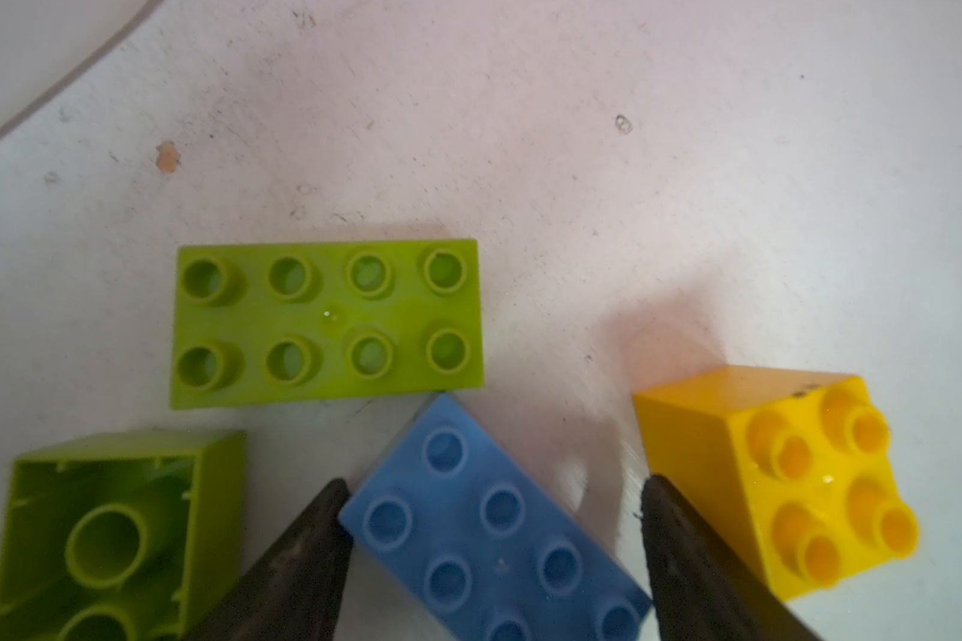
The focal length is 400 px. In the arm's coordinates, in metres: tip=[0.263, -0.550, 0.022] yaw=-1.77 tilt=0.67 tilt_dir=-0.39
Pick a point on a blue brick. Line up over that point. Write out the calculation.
Blue brick: pixel (491, 546)
Spot straight below the gripper: (489, 509)
Error right in the image ≈ -0.002 m
Error up in the image ≈ -0.002 m
Image right, in the arm's axes = (cos(yaw), sin(yaw)) = (cos(-1.77), sin(-1.77)) = (-0.198, -0.980)
Image up, in the arm's axes = (-sin(yaw), cos(yaw)) = (0.980, -0.198)
Move = error right * image right + error up * image up = -0.002 * (-0.198, -0.980) + (-0.002) * (0.980, -0.198) = (-0.002, 0.002) m
Goal = tip + move = (0.263, -0.550) + (-0.002, 0.002) = (0.261, -0.548) m
Length of the move = sqrt((-0.002)^2 + 0.002^2) = 0.003 m
Lined up to begin with (within 0.02 m)? 0.003 < 0.02, so yes
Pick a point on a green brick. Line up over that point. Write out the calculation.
Green brick: pixel (324, 324)
Spot straight below the gripper: (489, 509)
Error right in the image ≈ -0.037 m
Error up in the image ≈ 0.040 m
Image right, in the arm's axes = (cos(yaw), sin(yaw)) = (cos(-1.77), sin(-1.77)) = (-0.198, -0.980)
Image up, in the arm's axes = (-sin(yaw), cos(yaw)) = (0.980, -0.198)
Move = error right * image right + error up * image up = -0.037 * (-0.198, -0.980) + 0.040 * (0.980, -0.198) = (0.047, 0.028) m
Goal = tip + move = (0.263, -0.550) + (0.047, 0.028) = (0.310, -0.522) m
Length of the move = sqrt(0.047^2 + 0.028^2) = 0.055 m
Lined up to begin with (within 0.02 m)? 0.055 >= 0.02, so no
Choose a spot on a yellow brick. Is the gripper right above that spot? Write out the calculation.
Yellow brick: pixel (783, 485)
Spot straight below the gripper: (489, 509)
Error right in the image ≈ 0.051 m
Error up in the image ≈ 0.011 m
Image right, in the arm's axes = (cos(yaw), sin(yaw)) = (cos(-1.77), sin(-1.77)) = (-0.198, -0.980)
Image up, in the arm's axes = (-sin(yaw), cos(yaw)) = (0.980, -0.198)
Move = error right * image right + error up * image up = 0.051 * (-0.198, -0.980) + 0.011 * (0.980, -0.198) = (0.001, -0.052) m
Goal = tip + move = (0.263, -0.550) + (0.001, -0.052) = (0.264, -0.602) m
Length of the move = sqrt(0.001^2 + (-0.052)^2) = 0.052 m
Lined up (within 0.02 m)? 0.052 >= 0.02, so no
